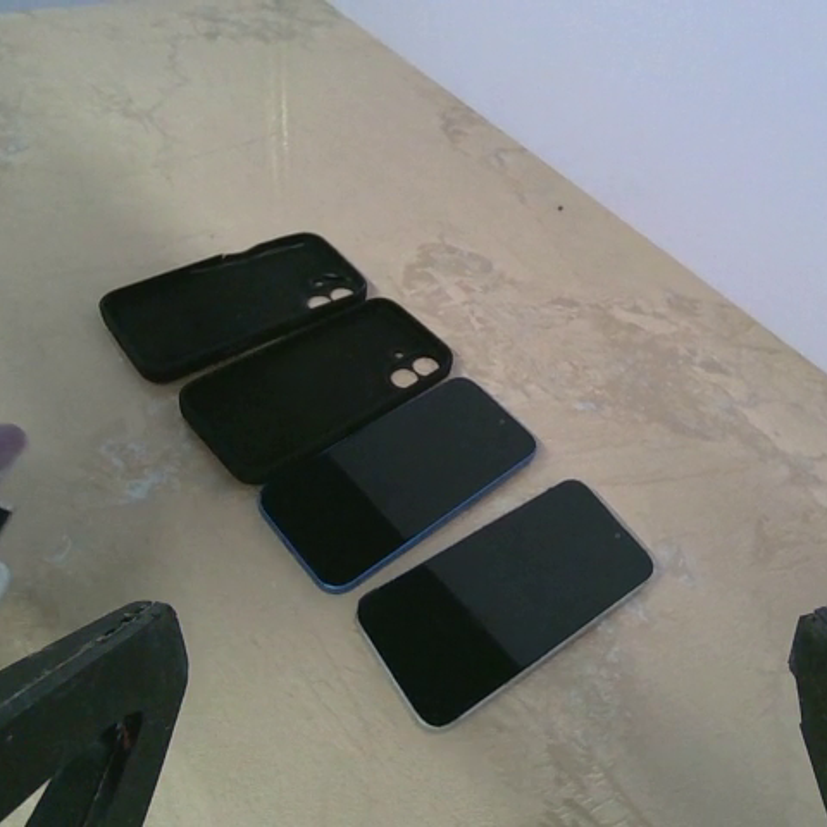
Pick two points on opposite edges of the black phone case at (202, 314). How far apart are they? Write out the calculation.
True size: about 15.5 cm
Edges: (118, 343), (352, 265)
Apparent size = sqrt((352 - 118)^2 + (343 - 265)^2) = 247 px
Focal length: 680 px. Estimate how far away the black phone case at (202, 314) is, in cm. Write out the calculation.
Distance from the camera = focal length * true size / apparent size = 680 * 15.5 / 247 = 42.7 cm
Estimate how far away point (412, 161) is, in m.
0.573
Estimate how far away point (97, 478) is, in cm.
33.3
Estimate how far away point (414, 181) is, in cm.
55.3
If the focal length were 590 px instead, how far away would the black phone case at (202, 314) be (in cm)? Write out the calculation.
Distance from the camera = focal length * true size / apparent size = 590 * 15.5 / 247 = 37.0 cm
